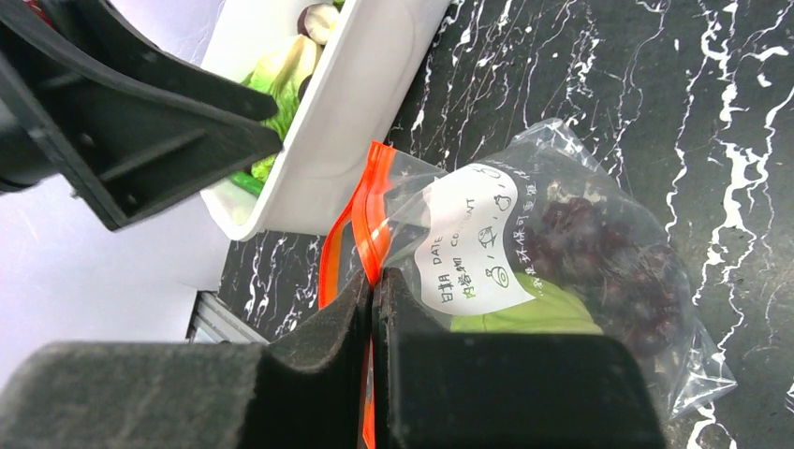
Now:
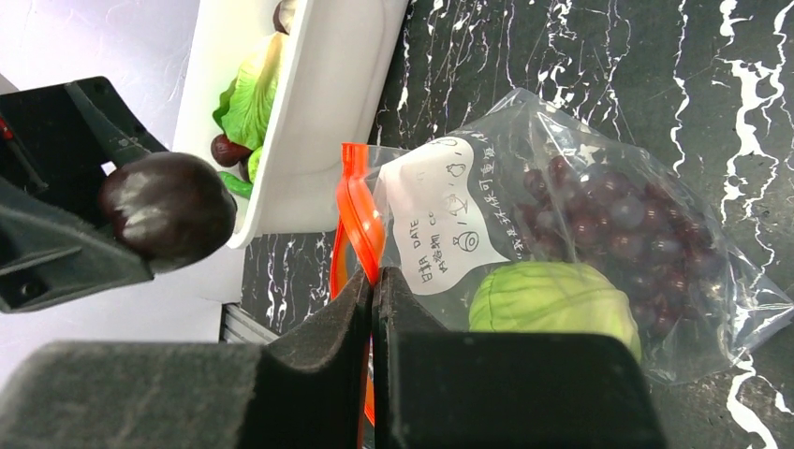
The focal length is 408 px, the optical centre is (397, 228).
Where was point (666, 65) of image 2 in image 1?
[669, 136]
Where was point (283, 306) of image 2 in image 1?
[264, 301]
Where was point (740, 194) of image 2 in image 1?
[720, 260]
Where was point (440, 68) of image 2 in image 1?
[459, 99]
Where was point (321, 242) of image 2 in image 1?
[314, 244]
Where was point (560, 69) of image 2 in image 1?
[574, 121]
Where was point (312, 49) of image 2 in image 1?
[344, 61]
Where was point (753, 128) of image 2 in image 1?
[738, 205]
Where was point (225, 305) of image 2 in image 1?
[200, 292]
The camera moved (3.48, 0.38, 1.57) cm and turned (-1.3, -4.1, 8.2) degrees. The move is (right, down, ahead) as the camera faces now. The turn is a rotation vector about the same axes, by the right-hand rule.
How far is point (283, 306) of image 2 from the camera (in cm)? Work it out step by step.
Match in image 1: (264, 301)
Lens distortion: small
Without the rotation = (264, 301) rotated by (1.3, 4.1, -8.2) degrees = (307, 306)
Shift in x = 307 - 283 = 24 px
Pixels from centre = 307 - 397 = -90 px
Depth = (focal length * move right - pixels from centre * move ahead) / shift = (408 * 3.48 - (-90) * 1.57) / 24 = (1419.84 - (-141.3)) / 24 = 1561.14 / 24 = 65.0 cm
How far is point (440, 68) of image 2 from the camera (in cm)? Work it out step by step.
Match in image 1: (459, 99)
Lens distortion: small
Without the rotation = (459, 99) rotated by (1.3, 4.1, -8.2) degrees = (470, 77)
Shift in x = 470 - 440 = 30 px
Pixels from centre = 470 - 397 = 73 px
Depth = (focal length * move right - pixels from centre * move ahead) / shift = (408 * 3.48 - 73 * 1.57) / 30 = (1419.84 - 114.61) / 30 = 1305.23 / 30 = 43.5 cm
